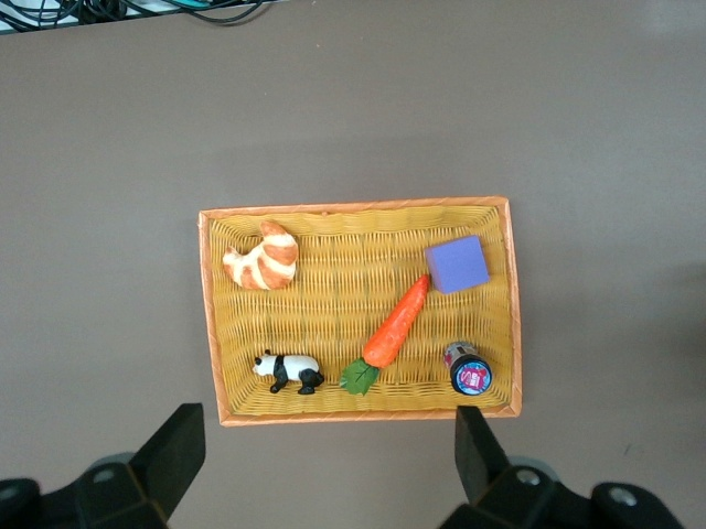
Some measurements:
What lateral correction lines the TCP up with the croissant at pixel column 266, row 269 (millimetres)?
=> left by 108
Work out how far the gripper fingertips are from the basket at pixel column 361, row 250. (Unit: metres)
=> 0.448
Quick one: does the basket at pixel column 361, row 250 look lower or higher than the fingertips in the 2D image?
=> higher
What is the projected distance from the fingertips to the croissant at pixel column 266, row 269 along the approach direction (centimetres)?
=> 40.0
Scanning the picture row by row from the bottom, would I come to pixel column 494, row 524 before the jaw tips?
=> yes
